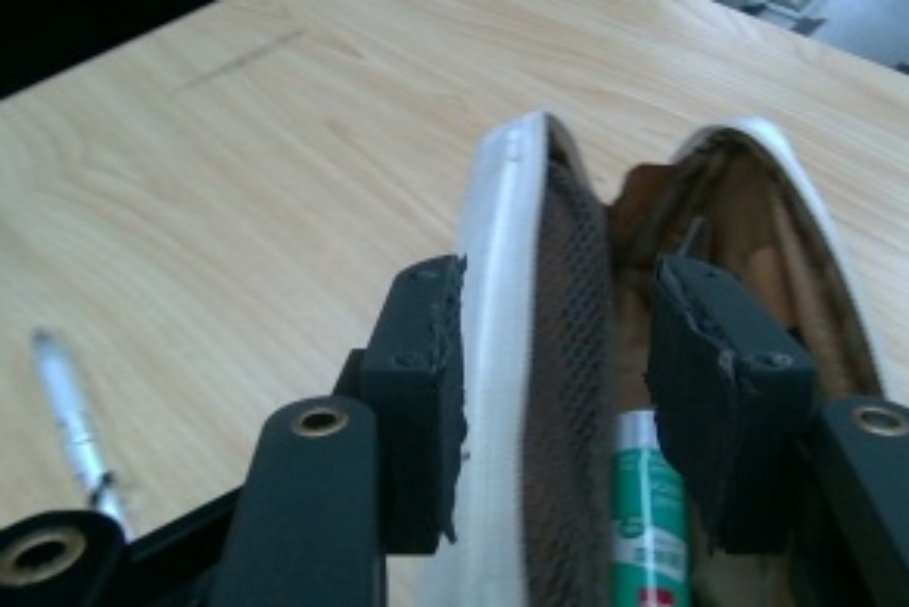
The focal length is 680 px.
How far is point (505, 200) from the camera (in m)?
0.176
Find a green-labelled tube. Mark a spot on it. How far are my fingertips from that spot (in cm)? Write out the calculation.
Where the fingertips would meet: at (556, 309), depth ≈ 11.2 cm
Green-labelled tube: at (649, 527), depth ≈ 20.1 cm
Forward = object depth - fingertip depth = 20.1 - 11.2 = 8.9 cm
Right of the fingertips ≈ 3.5 cm
Down from the fingertips ≈ 7.0 cm
Distance = √(forward² + right² + down²) = √(8.9² + 3.5² + 7.0²) = 11.9 cm
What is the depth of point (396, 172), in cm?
34.3
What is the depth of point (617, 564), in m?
0.198
